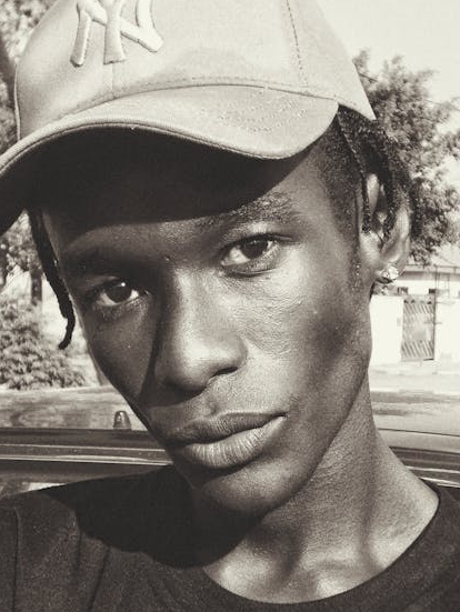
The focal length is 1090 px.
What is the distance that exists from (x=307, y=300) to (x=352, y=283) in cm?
9

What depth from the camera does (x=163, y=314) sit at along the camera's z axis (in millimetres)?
1129

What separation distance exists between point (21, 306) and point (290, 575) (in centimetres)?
1628

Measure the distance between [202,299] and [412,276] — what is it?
3054 centimetres

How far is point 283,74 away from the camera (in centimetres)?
112

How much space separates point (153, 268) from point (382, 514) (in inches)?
15.2

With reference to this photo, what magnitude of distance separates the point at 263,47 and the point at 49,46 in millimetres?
243

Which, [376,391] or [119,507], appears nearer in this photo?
[119,507]

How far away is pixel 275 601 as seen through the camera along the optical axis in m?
1.20

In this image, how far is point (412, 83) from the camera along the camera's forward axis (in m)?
21.5

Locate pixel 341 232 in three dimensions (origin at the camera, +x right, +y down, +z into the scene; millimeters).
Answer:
(121, -79, 1185)

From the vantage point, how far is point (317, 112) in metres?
1.12

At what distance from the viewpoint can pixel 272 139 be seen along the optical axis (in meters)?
1.08

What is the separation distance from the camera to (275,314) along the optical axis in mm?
1108

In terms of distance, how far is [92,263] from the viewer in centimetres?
117

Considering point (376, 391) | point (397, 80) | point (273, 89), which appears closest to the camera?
point (273, 89)

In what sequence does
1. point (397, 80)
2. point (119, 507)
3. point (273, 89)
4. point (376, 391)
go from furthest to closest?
1. point (397, 80)
2. point (376, 391)
3. point (119, 507)
4. point (273, 89)

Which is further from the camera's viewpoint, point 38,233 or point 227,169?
point 38,233

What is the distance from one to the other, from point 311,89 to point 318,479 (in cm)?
43

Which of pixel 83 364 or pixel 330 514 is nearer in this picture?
pixel 330 514

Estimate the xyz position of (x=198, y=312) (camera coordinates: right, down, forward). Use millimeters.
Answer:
(-32, 7, 1105)

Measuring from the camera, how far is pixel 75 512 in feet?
4.35

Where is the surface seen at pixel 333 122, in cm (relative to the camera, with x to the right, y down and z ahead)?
(11, -20, 120)
